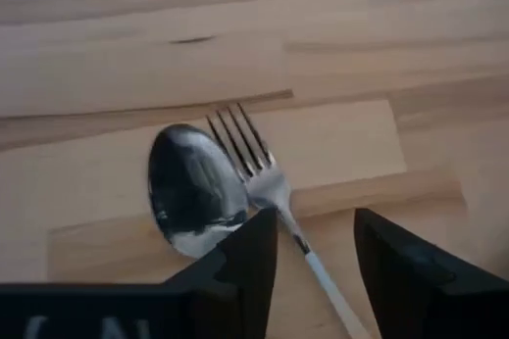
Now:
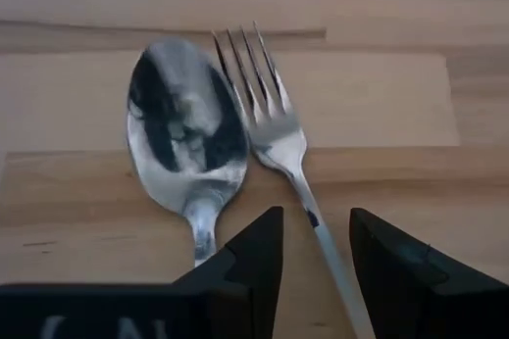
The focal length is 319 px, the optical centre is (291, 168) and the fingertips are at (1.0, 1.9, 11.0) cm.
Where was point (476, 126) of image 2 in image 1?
[418, 153]
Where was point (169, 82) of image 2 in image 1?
[180, 161]
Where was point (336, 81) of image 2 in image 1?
[307, 132]
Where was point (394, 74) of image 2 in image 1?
[351, 119]
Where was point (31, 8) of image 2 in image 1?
[49, 103]
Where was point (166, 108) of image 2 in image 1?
[180, 181]
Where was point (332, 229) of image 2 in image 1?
[319, 256]
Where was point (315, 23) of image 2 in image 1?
[282, 86]
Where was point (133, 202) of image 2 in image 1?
[158, 255]
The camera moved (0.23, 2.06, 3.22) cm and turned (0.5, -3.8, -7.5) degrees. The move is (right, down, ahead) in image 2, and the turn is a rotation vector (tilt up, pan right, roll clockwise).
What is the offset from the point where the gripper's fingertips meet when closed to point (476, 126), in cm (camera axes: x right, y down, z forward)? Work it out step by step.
In image 1: (418, 153)
Lens distortion: small
Corrected for the turn = (418, 153) rotated by (-0.5, 3.8, 7.5) degrees = (444, 174)
Parallax in y = 174 − 126 = 48 px
Pixels from centre = 174 − 168 = 6 px
Depth = (focal length × move down − pixels from centre × move ahead) / parallax = (319 × 2.06 − 6 × 3.22) / 48 = (657.14 − 19.32) / 48 = 637.82 / 48 = 13.3 cm
Right of the camera = (x − centre x) × depth / focal length = (476 − 291) × 13.3 / 319 = 7.7 cm
Down from the camera = (y − centre y) × depth / focal length = (126 − 168) × 13.3 / 319 = -1.8 cm
Offset = (right, down, depth) − fingertips = (7.7, -1.8, 13.3) − (1.0, 1.9, 11.0) = (6.7, -3.7, 2.3) cm
Is that point where the fingertips would close? no
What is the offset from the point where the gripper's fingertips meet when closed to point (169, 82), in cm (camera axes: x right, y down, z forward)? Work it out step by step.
In image 1: (180, 161)
Lens distortion: small
Corrected for the turn = (180, 161) rotated by (-0.5, 3.8, 7.5) degrees = (205, 151)
Parallax in y = 151 − 82 = 69 px
Pixels from centre = 151 − 168 = -17 px
Depth = (focal length × move down − pixels from centre × move ahead) / parallax = (319 × 2.06 − (-17) × 3.22) / 69 = (657.14 − (-54.74)) / 69 = 711.88 / 69 = 10.3 cm
Right of the camera = (x − centre x) × depth / focal length = (169 − 291) × 10.3 / 319 = -3.9 cm
Down from the camera = (y − centre y) × depth / focal length = (82 − 168) × 10.3 / 319 = -2.8 cm
Offset = (right, down, depth) − fingertips = (-3.9, -2.8, 10.3) − (1.0, 1.9, 11.0) = (-4.9, -4.7, -0.7) cm
Is that point where the fingertips would close? no
